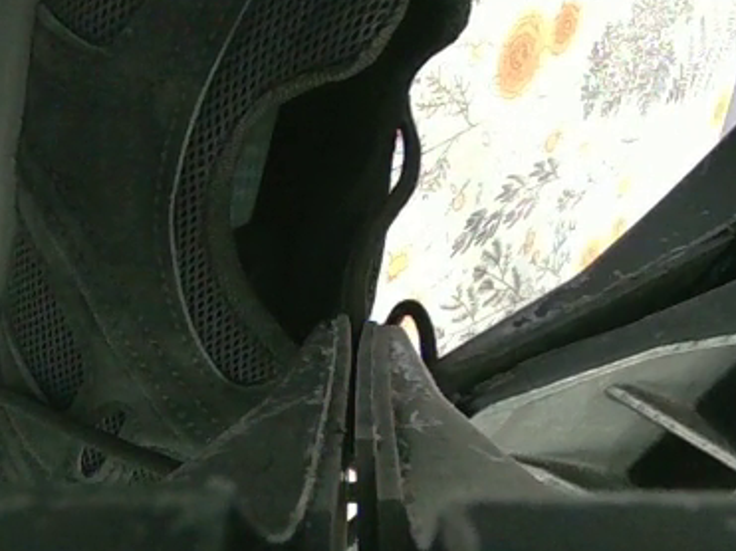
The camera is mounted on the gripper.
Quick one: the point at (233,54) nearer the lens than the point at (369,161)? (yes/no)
Yes
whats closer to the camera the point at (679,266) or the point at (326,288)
The point at (679,266)
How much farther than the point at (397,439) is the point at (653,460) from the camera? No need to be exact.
95 mm
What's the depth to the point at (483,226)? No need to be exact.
450 mm
